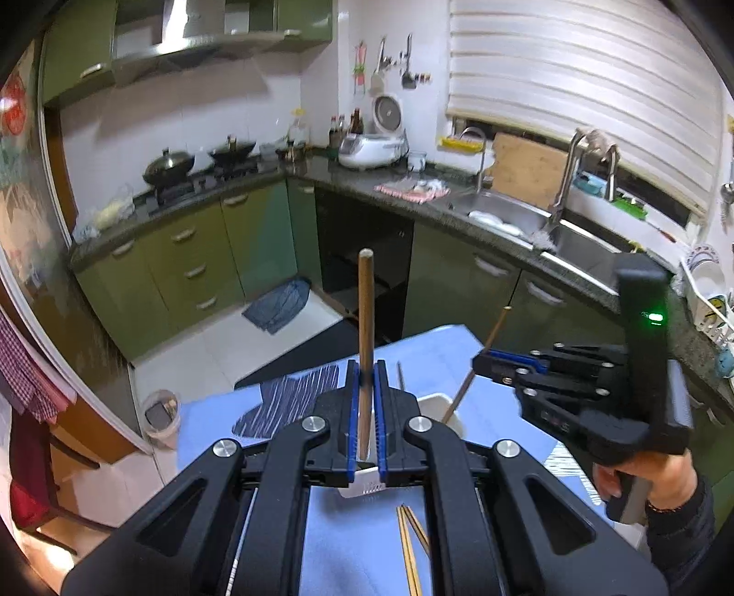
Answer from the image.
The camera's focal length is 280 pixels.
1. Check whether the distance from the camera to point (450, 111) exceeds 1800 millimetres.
No
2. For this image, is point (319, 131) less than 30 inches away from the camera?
No
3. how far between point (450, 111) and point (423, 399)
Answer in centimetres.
Going straight from point (450, 111) to point (423, 399) covers 146.0 centimetres.
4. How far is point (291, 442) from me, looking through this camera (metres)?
Point (291, 442) has a depth from the camera of 0.071 metres.
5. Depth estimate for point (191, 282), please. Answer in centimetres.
In this image, the depth of point (191, 282) is roughly 133.4 centimetres.
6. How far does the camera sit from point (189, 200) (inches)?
The distance from the camera to point (189, 200) is 44.5 inches.
